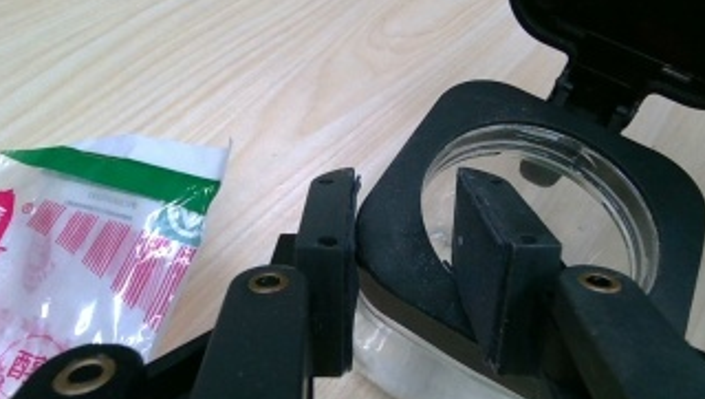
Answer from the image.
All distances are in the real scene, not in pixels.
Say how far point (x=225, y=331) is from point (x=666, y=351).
0.06 metres
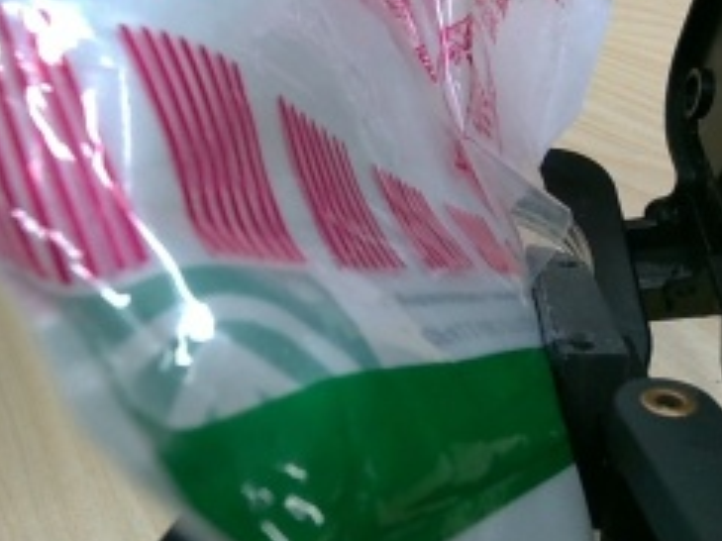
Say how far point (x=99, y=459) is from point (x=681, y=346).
0.19 metres
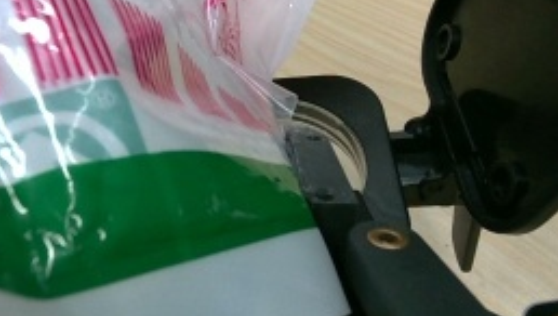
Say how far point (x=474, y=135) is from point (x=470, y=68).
0.02 metres
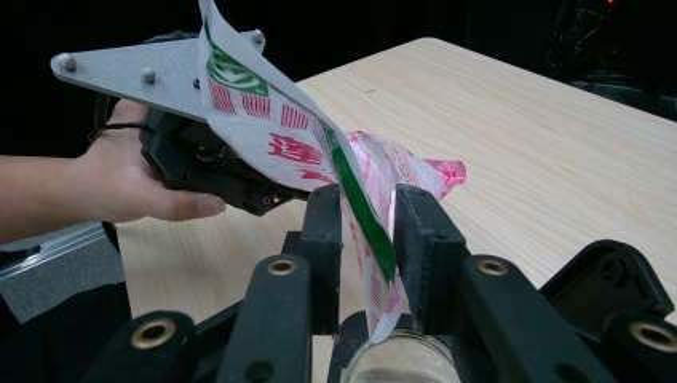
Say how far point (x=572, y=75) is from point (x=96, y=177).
1.99 metres
